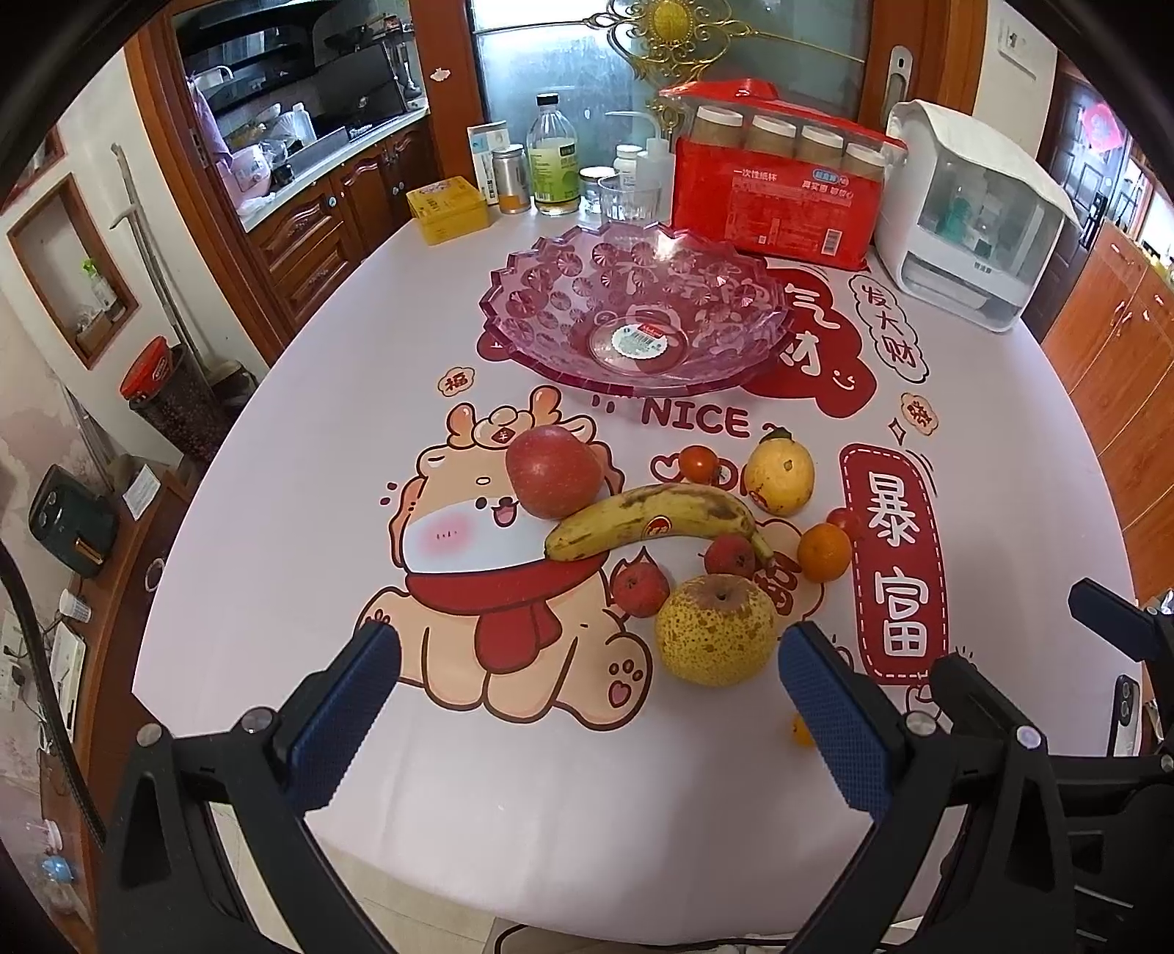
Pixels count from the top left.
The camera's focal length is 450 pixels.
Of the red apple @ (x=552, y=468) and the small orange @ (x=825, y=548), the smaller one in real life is the small orange.
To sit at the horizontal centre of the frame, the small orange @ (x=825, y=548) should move left.
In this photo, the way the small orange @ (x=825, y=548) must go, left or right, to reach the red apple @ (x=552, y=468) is left.
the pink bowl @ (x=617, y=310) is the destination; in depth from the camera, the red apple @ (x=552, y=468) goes farther
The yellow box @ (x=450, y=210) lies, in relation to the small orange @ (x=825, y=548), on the left side of it in the image.
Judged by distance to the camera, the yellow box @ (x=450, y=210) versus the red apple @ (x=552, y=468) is farther.
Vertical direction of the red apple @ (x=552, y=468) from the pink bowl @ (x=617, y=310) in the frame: down
